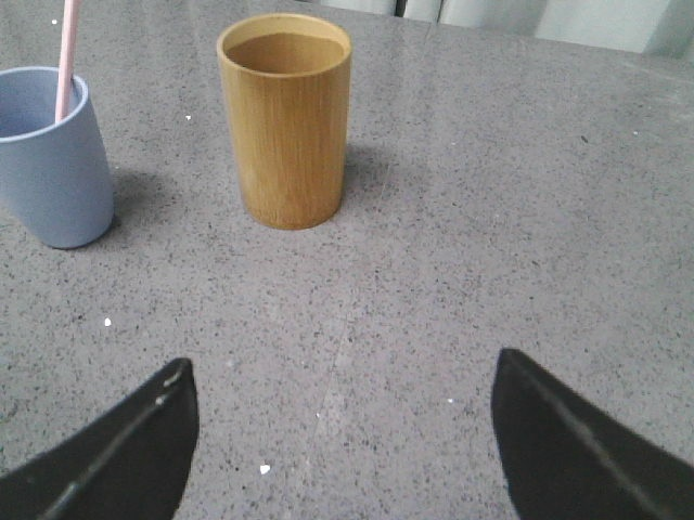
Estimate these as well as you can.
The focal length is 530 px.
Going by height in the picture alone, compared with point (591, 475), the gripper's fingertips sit higher.
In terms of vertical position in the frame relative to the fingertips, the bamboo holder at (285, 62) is further up.
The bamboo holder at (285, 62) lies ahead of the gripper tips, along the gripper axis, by 29.1 cm.
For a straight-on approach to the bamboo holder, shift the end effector 4.5 cm to the left and 6.1 cm up.
